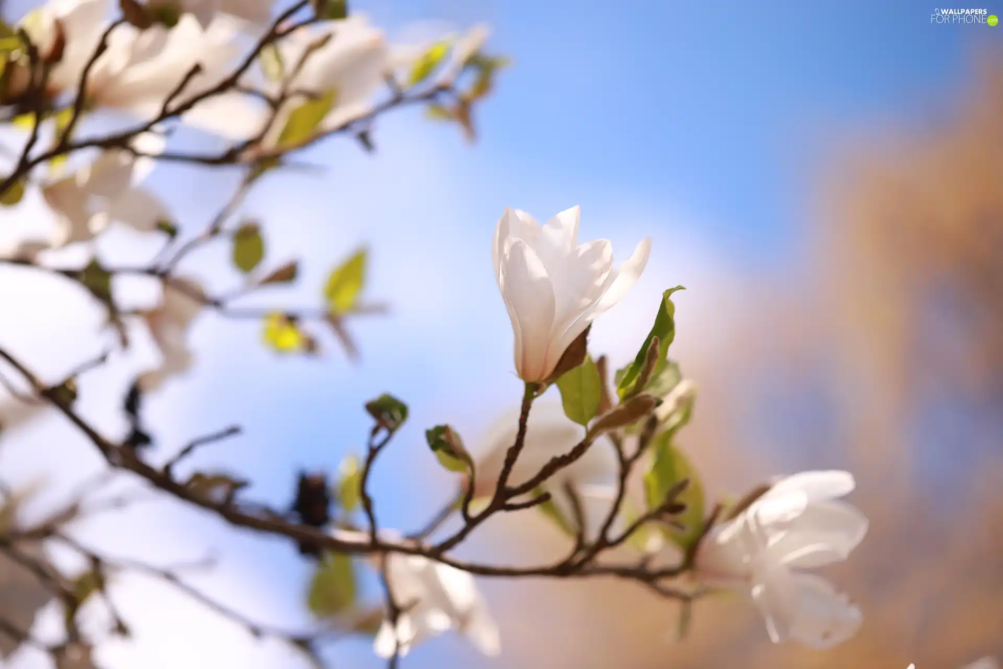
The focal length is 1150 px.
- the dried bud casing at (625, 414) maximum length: 31 mm
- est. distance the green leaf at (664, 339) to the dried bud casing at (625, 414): 34 mm
